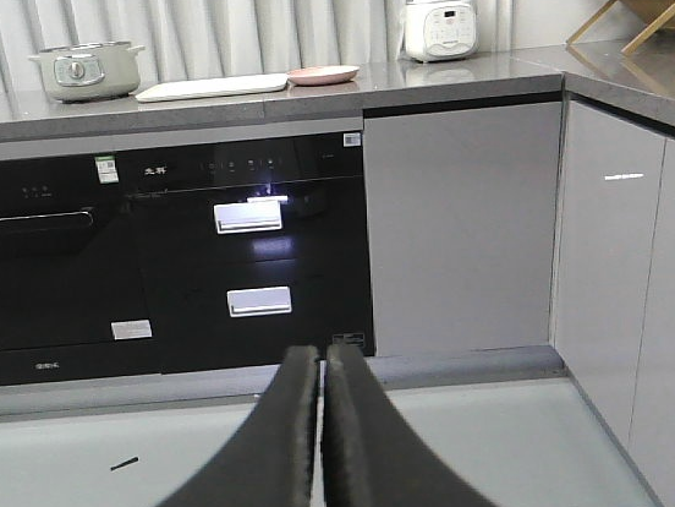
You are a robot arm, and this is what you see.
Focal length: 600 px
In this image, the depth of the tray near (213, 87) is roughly 1.58 m.
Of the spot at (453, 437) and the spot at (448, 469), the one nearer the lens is the spot at (448, 469).
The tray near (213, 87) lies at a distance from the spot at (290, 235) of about 0.45 m.
